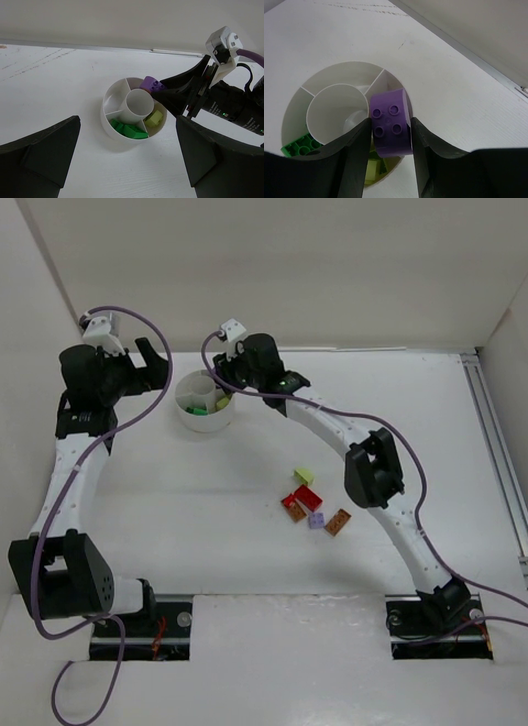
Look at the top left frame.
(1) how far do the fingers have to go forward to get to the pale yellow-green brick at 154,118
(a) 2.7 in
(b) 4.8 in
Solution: b
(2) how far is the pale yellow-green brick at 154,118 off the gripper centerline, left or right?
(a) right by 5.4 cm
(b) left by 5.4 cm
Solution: a
